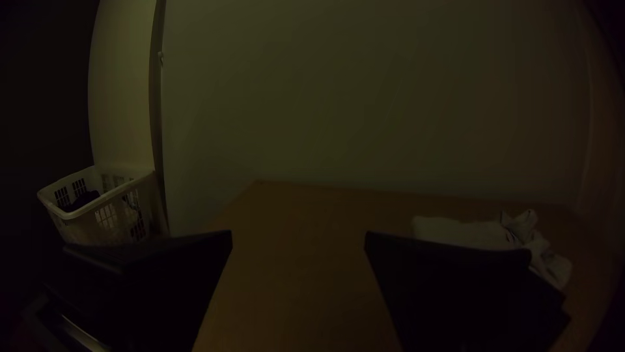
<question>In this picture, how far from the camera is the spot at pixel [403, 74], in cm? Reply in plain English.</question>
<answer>The spot at pixel [403, 74] has a depth from the camera of 47.0 cm.</answer>
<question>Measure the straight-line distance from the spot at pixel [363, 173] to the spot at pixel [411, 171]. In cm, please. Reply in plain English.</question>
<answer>The distance separating the spot at pixel [363, 173] and the spot at pixel [411, 171] is roughly 13.3 cm.</answer>
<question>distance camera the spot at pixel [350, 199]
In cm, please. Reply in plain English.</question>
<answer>Relative to the camera, the spot at pixel [350, 199] sits at a depth of 47.1 cm.</answer>
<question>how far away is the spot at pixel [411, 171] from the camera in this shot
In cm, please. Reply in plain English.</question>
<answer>The spot at pixel [411, 171] sits 54.3 cm from the camera.</answer>
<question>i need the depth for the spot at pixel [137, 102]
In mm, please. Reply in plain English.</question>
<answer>Looking through the camera, the spot at pixel [137, 102] is about 639 mm away.</answer>
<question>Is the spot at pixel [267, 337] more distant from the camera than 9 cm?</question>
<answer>Yes.</answer>
